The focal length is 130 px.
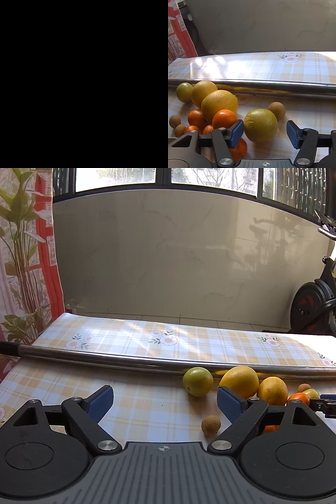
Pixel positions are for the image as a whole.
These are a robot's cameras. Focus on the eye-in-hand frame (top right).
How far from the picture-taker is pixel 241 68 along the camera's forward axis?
1.208ft

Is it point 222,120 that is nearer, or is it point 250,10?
point 222,120

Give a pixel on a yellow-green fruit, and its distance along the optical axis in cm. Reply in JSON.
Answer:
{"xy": [260, 125], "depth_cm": 14.9}

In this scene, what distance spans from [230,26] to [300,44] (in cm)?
83.2

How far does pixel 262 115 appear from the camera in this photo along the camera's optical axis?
0.15 meters

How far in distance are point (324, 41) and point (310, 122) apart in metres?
1.29

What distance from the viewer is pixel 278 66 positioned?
0.34 metres

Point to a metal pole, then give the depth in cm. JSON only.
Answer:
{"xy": [306, 90], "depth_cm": 20.8}

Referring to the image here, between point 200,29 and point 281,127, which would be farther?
point 200,29

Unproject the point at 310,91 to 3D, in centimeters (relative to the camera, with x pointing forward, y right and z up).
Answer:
(20.6, 9.7, -1.1)

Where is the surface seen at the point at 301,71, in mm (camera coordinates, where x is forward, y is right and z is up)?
(300, 116, 32)

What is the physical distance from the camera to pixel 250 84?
0.25 m

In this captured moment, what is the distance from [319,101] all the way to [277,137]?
0.10 m

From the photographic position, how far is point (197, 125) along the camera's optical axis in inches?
8.20

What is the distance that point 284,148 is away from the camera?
0.17m

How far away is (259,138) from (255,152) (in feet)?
0.12

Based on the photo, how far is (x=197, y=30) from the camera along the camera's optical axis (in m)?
1.61

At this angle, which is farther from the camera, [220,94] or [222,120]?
[220,94]

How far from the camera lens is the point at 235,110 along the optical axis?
0.704 ft
